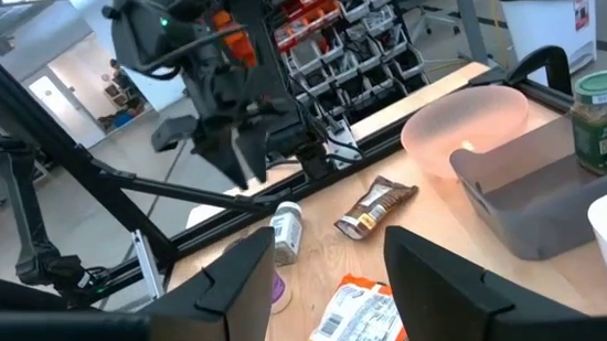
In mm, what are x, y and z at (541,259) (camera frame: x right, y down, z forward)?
(245, 92, 369)

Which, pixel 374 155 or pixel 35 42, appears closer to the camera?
pixel 374 155

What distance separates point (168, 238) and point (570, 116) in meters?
0.696

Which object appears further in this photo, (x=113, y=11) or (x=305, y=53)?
(x=305, y=53)

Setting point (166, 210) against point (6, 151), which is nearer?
point (6, 151)

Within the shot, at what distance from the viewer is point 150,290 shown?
2.133 feet

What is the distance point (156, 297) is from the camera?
2.113ft

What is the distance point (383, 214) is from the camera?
1.708ft

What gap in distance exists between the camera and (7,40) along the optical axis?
4.479 meters

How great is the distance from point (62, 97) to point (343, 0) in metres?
4.592

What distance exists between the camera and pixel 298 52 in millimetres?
2188

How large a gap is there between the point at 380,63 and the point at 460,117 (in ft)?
5.644

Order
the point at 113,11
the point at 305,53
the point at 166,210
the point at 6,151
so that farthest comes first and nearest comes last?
the point at 166,210 > the point at 305,53 > the point at 6,151 > the point at 113,11

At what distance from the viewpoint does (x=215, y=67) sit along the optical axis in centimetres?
40.7

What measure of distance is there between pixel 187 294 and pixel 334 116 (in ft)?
7.543

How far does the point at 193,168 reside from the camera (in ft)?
11.922

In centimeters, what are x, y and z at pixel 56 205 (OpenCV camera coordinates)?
(-334.6, 47.7, 469.9)

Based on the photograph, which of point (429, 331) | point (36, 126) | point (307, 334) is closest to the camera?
point (429, 331)

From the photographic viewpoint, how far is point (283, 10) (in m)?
2.113

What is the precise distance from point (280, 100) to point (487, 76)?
41.0cm

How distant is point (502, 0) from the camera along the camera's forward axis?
184.5 cm

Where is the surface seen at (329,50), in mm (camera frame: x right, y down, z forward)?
(155, -726, 2176)

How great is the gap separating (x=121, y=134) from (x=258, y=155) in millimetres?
5513
